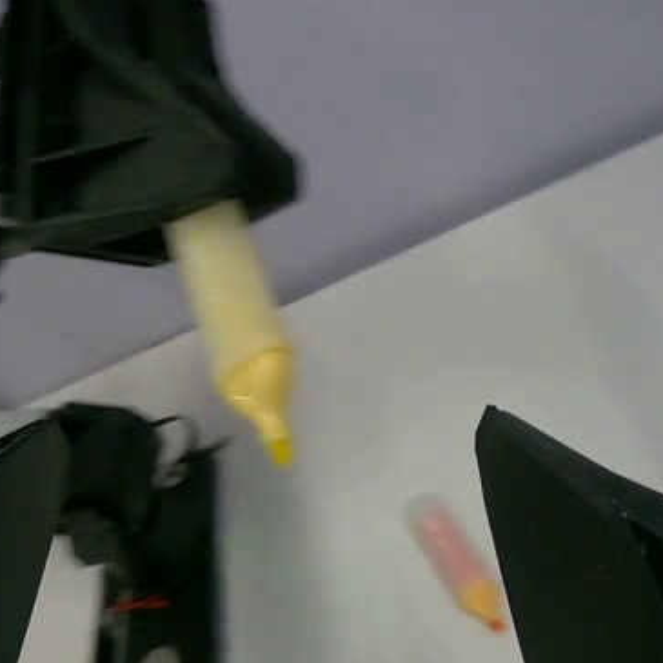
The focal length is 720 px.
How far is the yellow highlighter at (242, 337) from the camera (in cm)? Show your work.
True size ≈ 2.0 cm
Edge pixels: (208, 350), (282, 324)
Apparent size = √((282 - 208)² + (350 - 324)²) = 78 px
Depth = focal length × true size / apparent size = 720 × 2.0 / 78 = 18.5 cm
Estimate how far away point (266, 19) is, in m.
0.576
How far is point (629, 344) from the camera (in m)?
0.489
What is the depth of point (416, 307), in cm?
62.1
